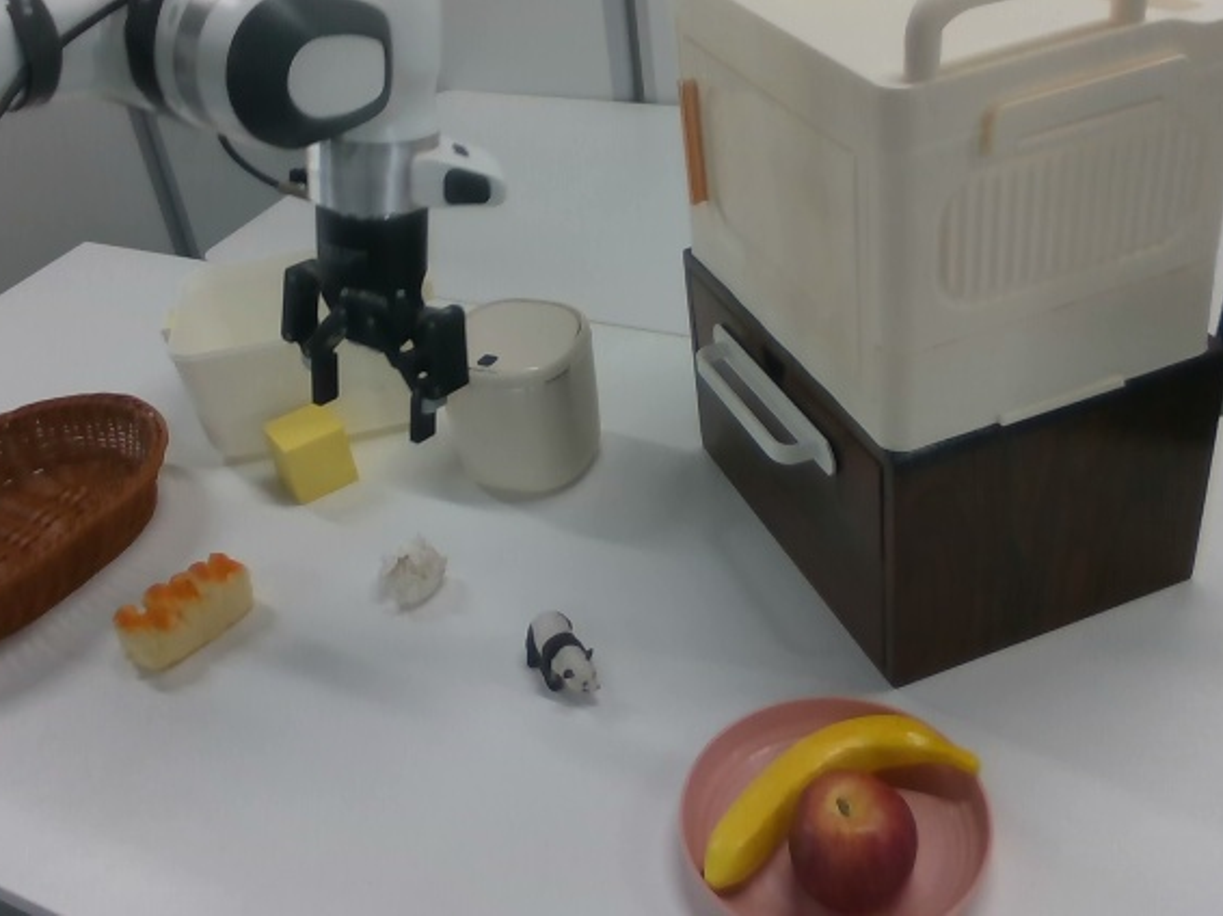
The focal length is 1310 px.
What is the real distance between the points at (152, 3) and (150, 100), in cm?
5.9
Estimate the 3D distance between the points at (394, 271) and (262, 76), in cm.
18.1
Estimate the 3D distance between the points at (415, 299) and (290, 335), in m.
0.117
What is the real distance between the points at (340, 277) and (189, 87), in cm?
17.0
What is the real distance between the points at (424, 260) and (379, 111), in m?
0.120
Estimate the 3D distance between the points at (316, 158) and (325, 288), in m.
0.113
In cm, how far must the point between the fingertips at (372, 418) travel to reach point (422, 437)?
5.0
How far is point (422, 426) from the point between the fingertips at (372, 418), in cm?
5.3
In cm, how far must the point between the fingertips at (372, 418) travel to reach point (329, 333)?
7.2
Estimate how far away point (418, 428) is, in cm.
91.8
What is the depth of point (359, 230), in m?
0.850
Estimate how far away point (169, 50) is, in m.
0.742
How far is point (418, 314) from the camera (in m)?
0.887
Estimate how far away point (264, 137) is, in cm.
74.7
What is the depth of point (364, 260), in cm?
85.9
